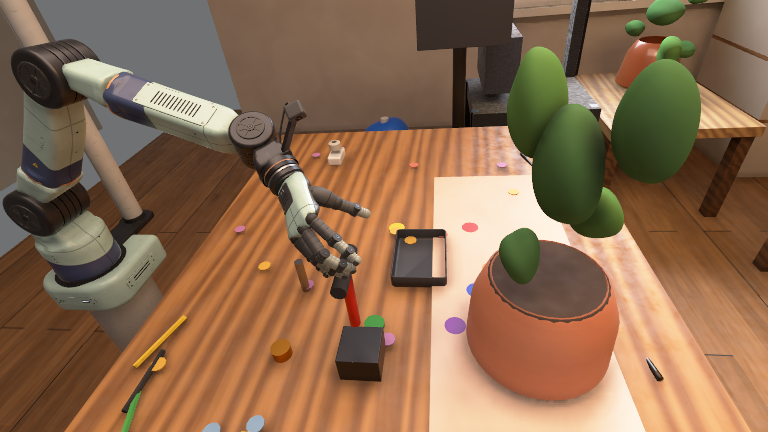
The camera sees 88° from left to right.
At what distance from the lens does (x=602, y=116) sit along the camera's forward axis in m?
2.063

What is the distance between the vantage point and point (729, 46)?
2.426m

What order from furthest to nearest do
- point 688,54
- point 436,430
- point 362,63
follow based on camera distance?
point 362,63 → point 688,54 → point 436,430

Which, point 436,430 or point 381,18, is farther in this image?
point 381,18

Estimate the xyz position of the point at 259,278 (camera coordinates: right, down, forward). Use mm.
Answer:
(-315, 158, 1004)

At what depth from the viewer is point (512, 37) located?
1.682m

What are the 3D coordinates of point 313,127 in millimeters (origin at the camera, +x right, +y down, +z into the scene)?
(-612, -768, 3449)

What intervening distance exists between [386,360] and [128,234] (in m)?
0.829

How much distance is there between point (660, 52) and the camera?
71.42 inches

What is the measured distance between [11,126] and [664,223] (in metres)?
4.784

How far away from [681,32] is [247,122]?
3.264m

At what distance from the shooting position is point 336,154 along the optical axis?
1448 millimetres

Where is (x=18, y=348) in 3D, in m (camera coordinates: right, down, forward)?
(-1.705, 0.618, 1.854)

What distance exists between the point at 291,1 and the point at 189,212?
166.9 cm

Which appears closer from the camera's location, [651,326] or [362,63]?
[651,326]

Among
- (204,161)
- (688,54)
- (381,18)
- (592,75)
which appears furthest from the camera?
(204,161)

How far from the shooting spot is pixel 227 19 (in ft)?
9.836

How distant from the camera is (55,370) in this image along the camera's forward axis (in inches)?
68.26

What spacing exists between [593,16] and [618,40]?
26.0 cm

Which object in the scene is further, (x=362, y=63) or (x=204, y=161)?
(x=204, y=161)

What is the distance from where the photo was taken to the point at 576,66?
2074 mm

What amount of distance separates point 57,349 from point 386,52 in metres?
2.673

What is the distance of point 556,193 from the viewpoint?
51.6 cm
